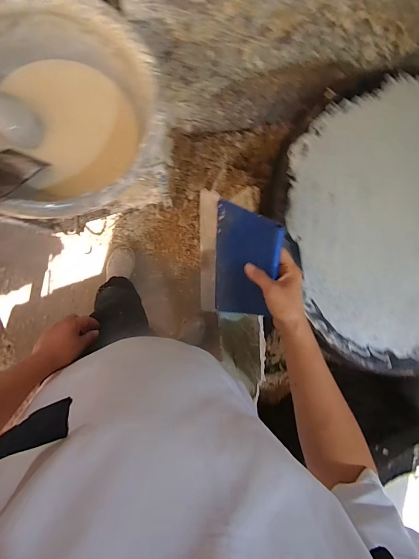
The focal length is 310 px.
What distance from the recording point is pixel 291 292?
407mm

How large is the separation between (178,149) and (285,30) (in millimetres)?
571

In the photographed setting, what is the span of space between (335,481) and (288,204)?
0.418 meters

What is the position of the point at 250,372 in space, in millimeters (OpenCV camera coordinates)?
(119, 249, 852)

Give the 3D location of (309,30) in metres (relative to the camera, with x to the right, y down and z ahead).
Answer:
(0.231, -0.576, 0.644)

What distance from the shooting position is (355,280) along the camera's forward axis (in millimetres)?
569

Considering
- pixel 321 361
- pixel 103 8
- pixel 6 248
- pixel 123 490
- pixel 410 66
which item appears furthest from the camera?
pixel 6 248

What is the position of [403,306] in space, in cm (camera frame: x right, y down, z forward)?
(39.7, 5.3, 58.5)

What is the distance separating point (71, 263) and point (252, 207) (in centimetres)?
82.5

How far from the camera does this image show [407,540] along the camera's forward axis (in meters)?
0.270

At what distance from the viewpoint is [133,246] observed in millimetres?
1235

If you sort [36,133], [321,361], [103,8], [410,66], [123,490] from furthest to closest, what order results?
[410,66], [36,133], [103,8], [321,361], [123,490]

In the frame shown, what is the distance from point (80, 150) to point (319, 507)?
77.6 centimetres

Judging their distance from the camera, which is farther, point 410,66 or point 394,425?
point 410,66

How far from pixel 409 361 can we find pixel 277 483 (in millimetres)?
506

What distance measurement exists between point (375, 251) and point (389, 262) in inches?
1.47

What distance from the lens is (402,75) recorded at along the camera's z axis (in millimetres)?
543

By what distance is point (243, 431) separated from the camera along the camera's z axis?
0.948 feet

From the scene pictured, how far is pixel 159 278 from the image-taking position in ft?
4.244

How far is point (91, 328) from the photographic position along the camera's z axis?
572 millimetres

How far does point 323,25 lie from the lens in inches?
24.77

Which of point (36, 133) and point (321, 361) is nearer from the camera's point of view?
point (321, 361)

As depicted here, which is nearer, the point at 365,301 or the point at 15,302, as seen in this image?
the point at 365,301
